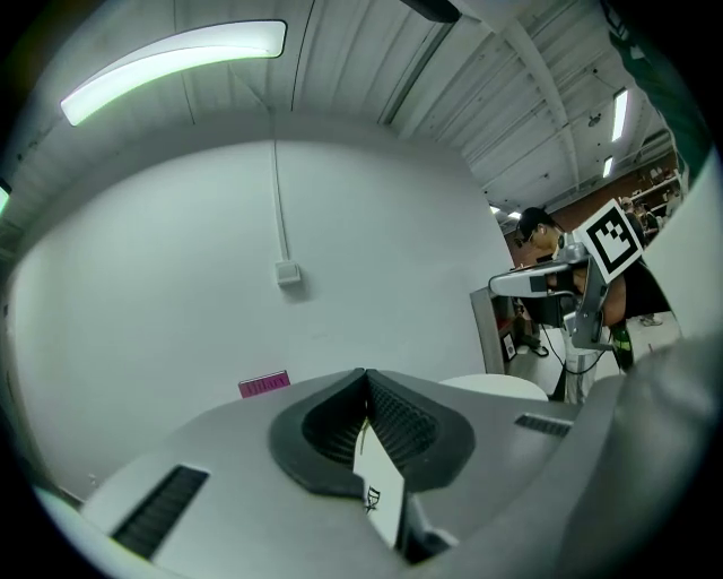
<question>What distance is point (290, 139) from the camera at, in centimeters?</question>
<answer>77.0 cm</answer>
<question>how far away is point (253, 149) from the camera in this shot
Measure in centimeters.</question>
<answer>67.7 cm</answer>
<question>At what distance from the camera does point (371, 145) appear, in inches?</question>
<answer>38.5 in</answer>
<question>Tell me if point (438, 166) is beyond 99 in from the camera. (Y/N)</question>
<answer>N</answer>
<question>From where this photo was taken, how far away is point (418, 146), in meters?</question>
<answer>1.195 m</answer>
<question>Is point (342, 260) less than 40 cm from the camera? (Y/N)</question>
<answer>N</answer>
